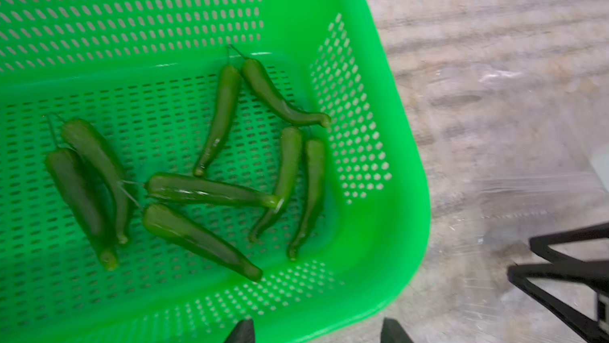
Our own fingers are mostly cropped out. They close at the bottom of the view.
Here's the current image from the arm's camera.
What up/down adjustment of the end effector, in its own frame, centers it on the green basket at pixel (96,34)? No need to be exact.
4 inches up
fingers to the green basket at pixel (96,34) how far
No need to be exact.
11 inches
